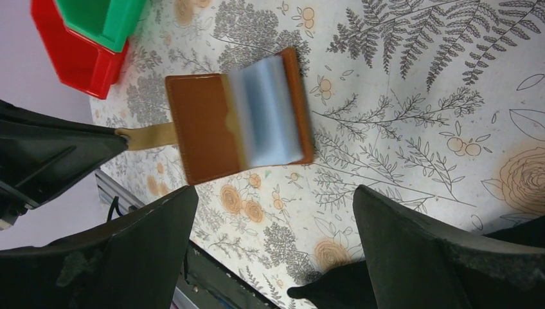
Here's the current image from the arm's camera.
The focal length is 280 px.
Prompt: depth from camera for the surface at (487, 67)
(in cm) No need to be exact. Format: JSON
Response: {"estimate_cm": 16}

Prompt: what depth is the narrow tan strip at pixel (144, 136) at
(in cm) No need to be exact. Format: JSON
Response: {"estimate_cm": 24}

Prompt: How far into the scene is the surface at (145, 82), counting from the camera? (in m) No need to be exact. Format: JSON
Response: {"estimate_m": 0.43}

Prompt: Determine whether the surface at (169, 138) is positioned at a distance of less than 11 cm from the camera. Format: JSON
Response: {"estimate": false}

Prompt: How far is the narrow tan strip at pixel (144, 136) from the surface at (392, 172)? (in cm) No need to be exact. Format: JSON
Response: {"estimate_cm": 21}

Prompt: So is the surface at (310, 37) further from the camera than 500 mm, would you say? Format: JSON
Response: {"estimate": false}

